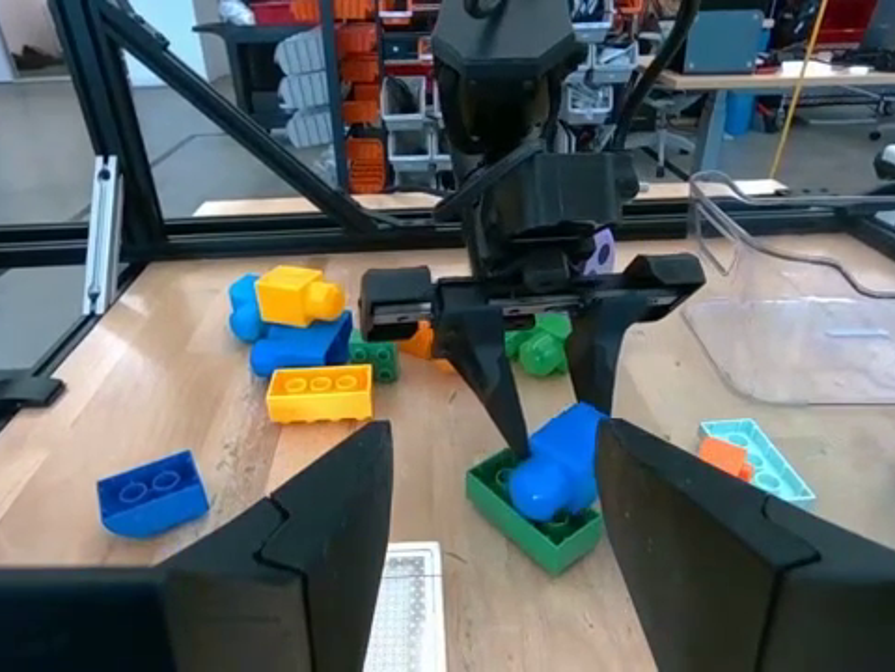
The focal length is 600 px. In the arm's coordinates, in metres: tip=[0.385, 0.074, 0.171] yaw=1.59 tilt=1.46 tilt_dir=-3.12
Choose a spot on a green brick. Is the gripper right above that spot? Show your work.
Green brick: at (383, 363)
Going straight down, the gripper lands: below the picture
Gap right in the picture ~ -0.054 m
Gap up in the picture ~ 0.267 m
Picture right, in the arm's axes = (cos(yaw), sin(yaw)) = (cos(1.59), sin(1.59)) = (-0.019, 1.000)
Picture up, in the arm's axes = (-sin(yaw), cos(yaw)) = (-1.000, -0.019)
Move = gap right * picture right + gap up * picture up = -0.054 * (-0.019, 1.000) + 0.267 * (-1.000, -0.019) = (-0.266, -0.059) m
New position = tip + move = (0.385, 0.074) + (-0.266, -0.059) = (0.119, 0.015) m
Distance to move = sqrt((-0.266)**2 + (-0.059)**2) = 0.272 m
Lined up (within 0.02 m)? 0.272 >= 0.02, so no
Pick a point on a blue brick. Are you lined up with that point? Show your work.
Blue brick: at (155, 495)
Going straight down, the gripper lands: below the picture
Gap right in the picture ~ -0.162 m
Gap up in the picture ~ 0.147 m
Picture right, in the arm's axes = (cos(yaw), sin(yaw)) = (cos(1.59), sin(1.59)) = (-0.019, 1.000)
Picture up, in the arm's axes = (-sin(yaw), cos(yaw)) = (-1.000, -0.019)
Move = gap right * picture right + gap up * picture up = -0.162 * (-0.019, 1.000) + 0.147 * (-1.000, -0.019) = (-0.144, -0.165) m
New position = tip + move = (0.385, 0.074) + (-0.144, -0.165) = (0.241, -0.091) m
Distance to move = sqrt((-0.144)**2 + (-0.165)**2) = 0.219 m
Lined up (within 0.02 m)? 0.219 >= 0.02, so no
